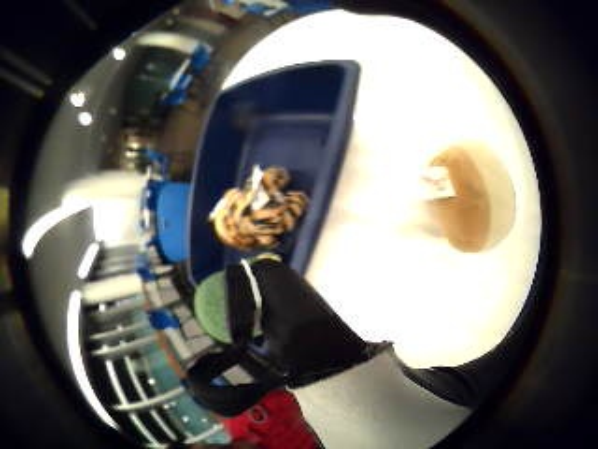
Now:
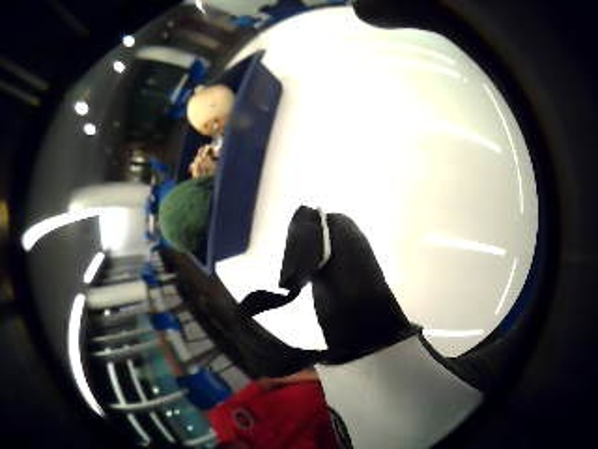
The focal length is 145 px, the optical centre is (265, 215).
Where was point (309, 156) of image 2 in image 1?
[382, 244]
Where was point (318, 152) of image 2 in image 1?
[393, 243]
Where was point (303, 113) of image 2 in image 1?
[385, 184]
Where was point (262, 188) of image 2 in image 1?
[316, 258]
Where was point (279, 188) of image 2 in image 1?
[338, 266]
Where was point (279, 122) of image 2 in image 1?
[350, 183]
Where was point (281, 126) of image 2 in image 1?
[352, 190]
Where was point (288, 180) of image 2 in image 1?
[352, 262]
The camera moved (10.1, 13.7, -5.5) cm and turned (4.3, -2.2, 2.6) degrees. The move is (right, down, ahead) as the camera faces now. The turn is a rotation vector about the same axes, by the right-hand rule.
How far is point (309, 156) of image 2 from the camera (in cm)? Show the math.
In image 1: (382, 244)
Lens distortion: too large to triangulate
Estimated depth: about 21.0 cm
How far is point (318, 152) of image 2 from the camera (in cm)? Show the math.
In image 1: (393, 243)
Lens distortion: too large to triangulate
Estimated depth: about 20.0 cm
